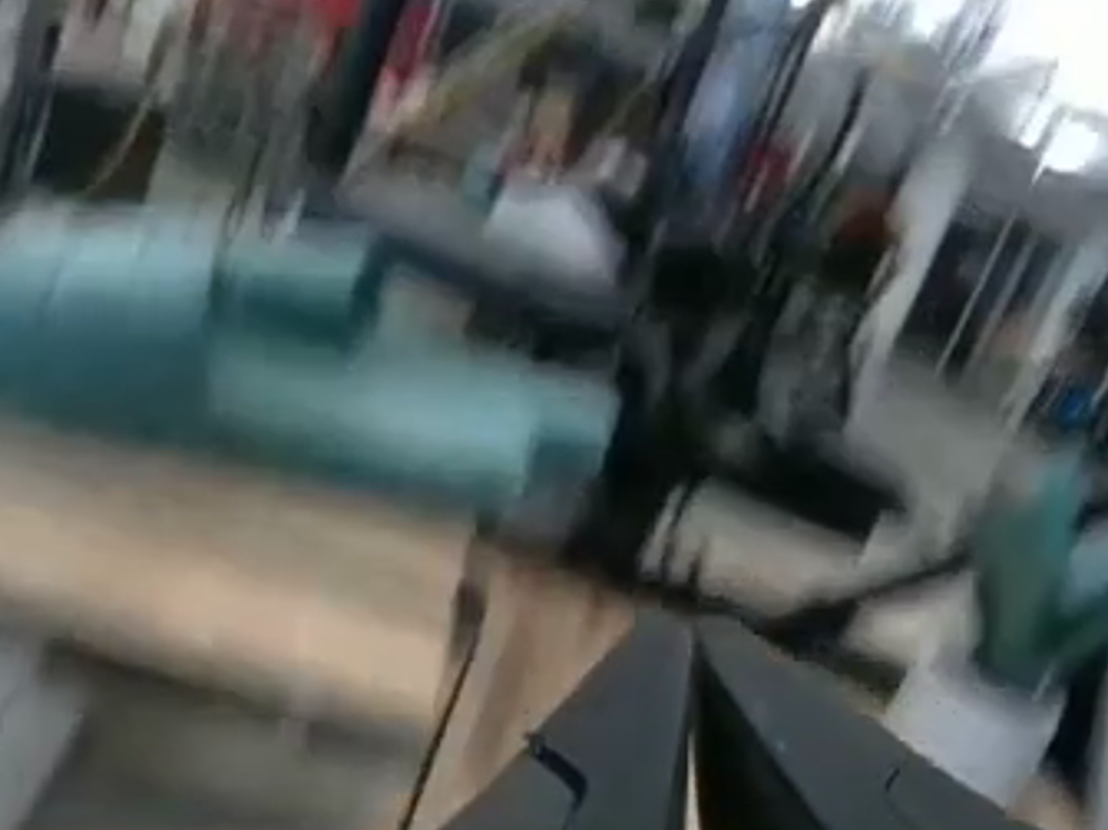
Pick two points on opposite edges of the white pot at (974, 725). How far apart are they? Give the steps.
Real size ≈ 9.6 cm
Edges: (900, 684), (1042, 755)
Size in pixels = √((1042 − 900)² + (755 − 684)²) = 159 px
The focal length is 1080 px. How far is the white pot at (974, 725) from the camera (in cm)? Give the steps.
Depth = focal length × real size ÷ size in pixels = 1080 × 9.6 ÷ 159 = 65.2 cm
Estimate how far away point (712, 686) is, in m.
0.09
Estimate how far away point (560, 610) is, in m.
0.58
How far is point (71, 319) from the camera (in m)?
0.34
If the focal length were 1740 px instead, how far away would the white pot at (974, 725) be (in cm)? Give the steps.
Depth = focal length × real size ÷ size in pixels = 1740 × 9.6 ÷ 159 = 105.1 cm
